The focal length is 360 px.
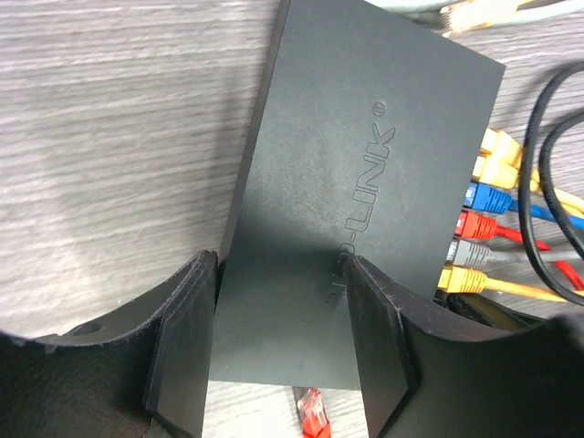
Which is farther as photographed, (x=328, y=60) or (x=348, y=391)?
(x=348, y=391)

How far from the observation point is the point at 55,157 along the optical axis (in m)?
0.140

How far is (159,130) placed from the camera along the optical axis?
147mm

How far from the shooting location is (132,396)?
64 millimetres

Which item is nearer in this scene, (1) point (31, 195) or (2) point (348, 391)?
(1) point (31, 195)

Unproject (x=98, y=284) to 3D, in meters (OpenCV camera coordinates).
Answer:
(-0.083, 0.027, 0.152)

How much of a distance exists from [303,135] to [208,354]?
0.284ft

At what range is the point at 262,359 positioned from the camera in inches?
5.86

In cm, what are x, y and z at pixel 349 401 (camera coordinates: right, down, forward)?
(3.1, 10.0, 19.6)

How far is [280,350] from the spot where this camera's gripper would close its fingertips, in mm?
36

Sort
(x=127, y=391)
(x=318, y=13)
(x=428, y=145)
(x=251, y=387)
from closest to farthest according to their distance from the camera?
(x=127, y=391)
(x=318, y=13)
(x=428, y=145)
(x=251, y=387)

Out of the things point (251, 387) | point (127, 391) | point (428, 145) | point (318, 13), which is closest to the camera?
point (127, 391)

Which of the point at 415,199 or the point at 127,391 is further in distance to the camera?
the point at 415,199

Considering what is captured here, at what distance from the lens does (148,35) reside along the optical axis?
5.52 inches

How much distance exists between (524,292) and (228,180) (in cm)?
16.9

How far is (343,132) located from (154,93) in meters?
0.078

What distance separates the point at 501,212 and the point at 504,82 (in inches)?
2.67

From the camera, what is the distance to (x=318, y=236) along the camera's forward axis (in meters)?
0.146

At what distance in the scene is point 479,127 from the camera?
0.157 metres

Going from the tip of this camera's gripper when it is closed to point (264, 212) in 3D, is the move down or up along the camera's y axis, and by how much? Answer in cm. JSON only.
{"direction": "up", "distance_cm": 2.2}

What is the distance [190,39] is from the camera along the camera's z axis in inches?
5.69

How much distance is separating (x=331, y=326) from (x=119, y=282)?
0.307ft

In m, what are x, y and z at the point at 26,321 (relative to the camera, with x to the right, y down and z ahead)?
(-0.111, 0.042, 0.148)

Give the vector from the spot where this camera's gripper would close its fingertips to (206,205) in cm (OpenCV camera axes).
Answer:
(-3.5, -2.5, 0.9)

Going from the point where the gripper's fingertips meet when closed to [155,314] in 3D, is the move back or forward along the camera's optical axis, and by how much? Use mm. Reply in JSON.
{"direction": "back", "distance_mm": 64}

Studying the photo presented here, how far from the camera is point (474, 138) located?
0.157m

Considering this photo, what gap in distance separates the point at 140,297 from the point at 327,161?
0.083 meters
